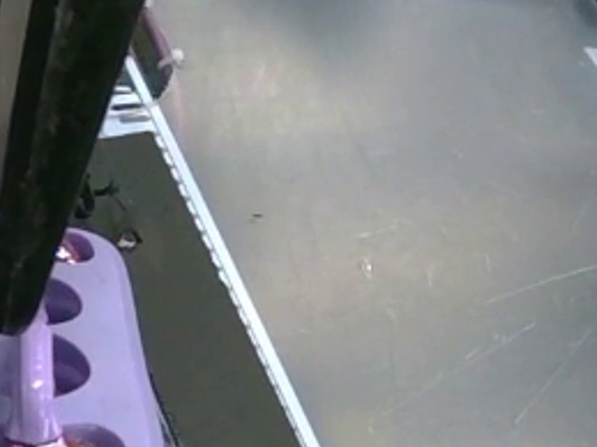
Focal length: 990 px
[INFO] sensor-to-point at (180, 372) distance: 45.4 cm
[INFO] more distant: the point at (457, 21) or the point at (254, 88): the point at (457, 21)
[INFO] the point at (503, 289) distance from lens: 57.7 cm
